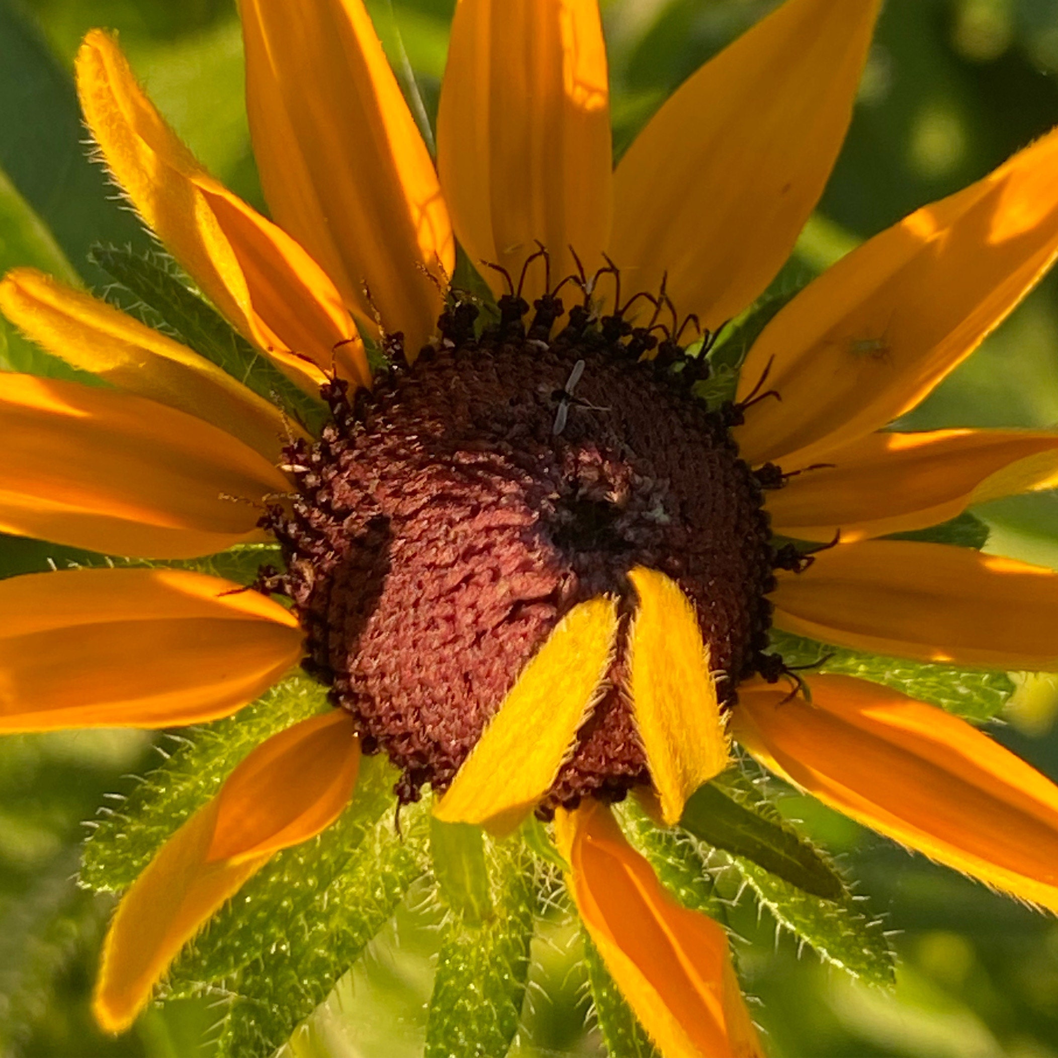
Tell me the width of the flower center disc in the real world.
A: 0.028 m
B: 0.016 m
B
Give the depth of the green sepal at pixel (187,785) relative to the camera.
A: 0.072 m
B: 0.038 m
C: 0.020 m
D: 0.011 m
A
